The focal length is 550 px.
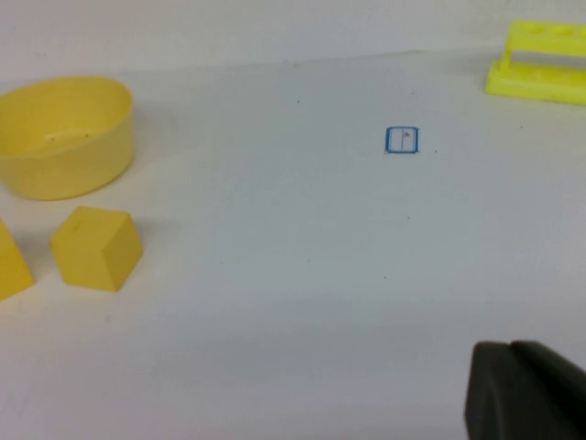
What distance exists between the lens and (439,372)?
0.303 m

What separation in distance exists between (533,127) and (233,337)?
1.044 ft

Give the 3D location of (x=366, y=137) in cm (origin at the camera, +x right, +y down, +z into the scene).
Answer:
(6.5, -8.2, 48.1)

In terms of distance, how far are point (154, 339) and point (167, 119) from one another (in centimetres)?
25.9

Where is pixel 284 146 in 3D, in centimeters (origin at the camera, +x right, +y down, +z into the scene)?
(-0.6, -7.4, 47.8)

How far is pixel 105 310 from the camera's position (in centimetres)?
35.1

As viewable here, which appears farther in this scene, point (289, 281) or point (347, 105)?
point (347, 105)

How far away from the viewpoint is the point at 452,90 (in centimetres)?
53.1

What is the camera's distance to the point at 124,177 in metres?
0.458

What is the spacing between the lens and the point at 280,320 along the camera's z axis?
336 mm

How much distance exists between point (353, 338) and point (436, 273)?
75 millimetres

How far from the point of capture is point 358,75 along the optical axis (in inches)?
22.29

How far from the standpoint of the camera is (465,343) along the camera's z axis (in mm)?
315

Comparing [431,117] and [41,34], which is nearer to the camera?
[431,117]

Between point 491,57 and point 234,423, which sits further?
point 491,57

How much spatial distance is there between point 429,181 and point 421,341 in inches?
6.03

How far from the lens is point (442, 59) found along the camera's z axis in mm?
580

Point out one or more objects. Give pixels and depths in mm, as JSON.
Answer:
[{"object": "yellow rack", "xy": [545, 41], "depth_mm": 485}]
